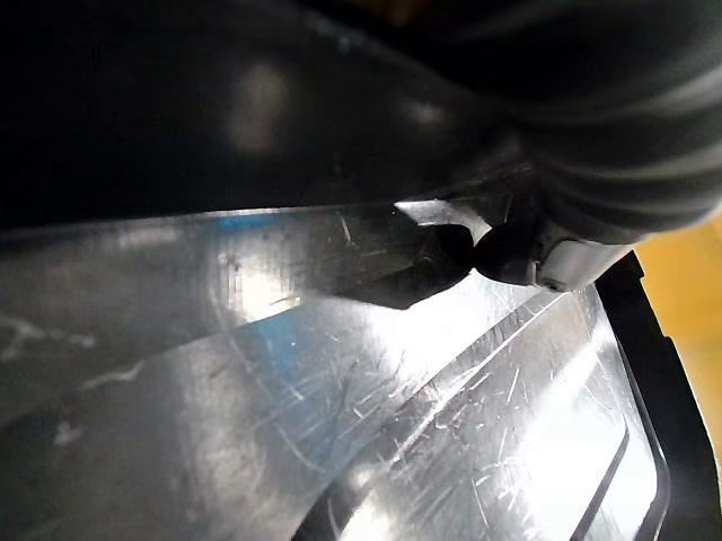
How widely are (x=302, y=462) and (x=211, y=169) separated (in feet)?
0.201

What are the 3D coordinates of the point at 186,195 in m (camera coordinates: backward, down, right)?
(-0.064, -0.016, -0.035)

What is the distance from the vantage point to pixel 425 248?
0.350ft

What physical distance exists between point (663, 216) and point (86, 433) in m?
0.102

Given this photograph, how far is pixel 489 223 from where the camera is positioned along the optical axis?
13.1 centimetres

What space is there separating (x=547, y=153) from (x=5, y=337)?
8.8cm

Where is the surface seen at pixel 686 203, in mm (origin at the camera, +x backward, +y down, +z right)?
(-57, -13, 53)

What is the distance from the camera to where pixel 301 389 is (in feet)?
0.246

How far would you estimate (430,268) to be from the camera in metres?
0.106

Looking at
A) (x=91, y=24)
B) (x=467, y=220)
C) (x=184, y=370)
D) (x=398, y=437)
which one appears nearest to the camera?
(x=91, y=24)

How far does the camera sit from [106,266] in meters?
0.056

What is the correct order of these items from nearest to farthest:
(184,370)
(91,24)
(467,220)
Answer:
(91,24) < (184,370) < (467,220)

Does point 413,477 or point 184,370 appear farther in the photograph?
point 413,477

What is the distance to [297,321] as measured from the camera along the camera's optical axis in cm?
7.8

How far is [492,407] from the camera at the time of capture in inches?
4.41

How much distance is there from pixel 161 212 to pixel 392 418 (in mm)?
70

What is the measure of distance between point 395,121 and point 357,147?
0.010 meters

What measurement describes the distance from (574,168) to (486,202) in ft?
0.229

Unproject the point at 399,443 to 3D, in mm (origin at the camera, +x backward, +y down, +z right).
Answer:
(-89, 42, 7)

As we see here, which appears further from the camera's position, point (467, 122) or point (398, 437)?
point (398, 437)

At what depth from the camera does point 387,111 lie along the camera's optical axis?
2.43 inches

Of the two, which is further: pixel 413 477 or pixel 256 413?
pixel 413 477

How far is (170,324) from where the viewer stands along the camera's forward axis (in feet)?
0.200
